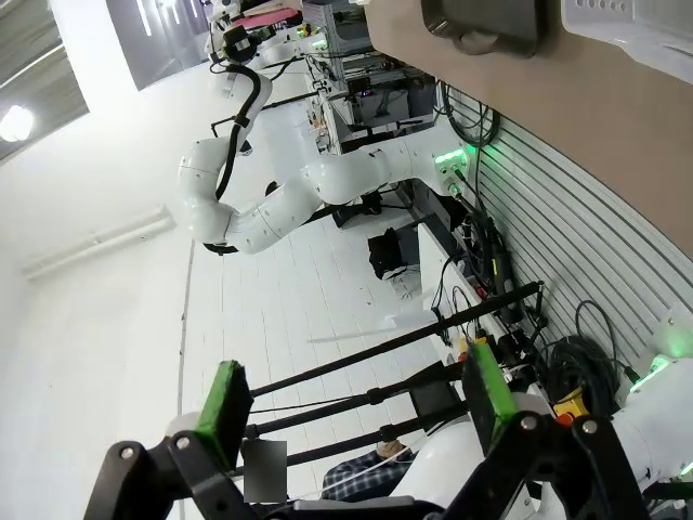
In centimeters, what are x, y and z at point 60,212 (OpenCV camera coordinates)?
(-420.0, -82.7, 459.1)

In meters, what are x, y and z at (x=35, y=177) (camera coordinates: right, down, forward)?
(-4.424, -1.308, 4.165)

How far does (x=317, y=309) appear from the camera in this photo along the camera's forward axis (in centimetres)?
383.8

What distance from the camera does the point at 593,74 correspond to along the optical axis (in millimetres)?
289

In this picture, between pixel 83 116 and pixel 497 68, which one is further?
pixel 83 116

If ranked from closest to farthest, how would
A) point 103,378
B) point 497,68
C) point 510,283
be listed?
point 497,68 < point 510,283 < point 103,378

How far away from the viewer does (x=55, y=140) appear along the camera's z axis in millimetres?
4044

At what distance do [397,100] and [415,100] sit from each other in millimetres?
194

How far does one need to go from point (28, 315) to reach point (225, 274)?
3372 mm

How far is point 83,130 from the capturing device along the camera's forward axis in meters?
4.15

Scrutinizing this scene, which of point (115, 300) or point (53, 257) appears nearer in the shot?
point (115, 300)

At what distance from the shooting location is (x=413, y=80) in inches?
121.95

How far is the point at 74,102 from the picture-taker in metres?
4.01

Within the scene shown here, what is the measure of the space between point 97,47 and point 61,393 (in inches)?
164.83

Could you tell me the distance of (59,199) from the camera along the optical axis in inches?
176.49

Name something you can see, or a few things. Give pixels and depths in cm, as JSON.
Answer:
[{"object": "dark brown tray", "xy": [483, 22], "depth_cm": 42.4}]

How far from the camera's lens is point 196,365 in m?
3.53

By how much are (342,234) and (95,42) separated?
4.08 meters
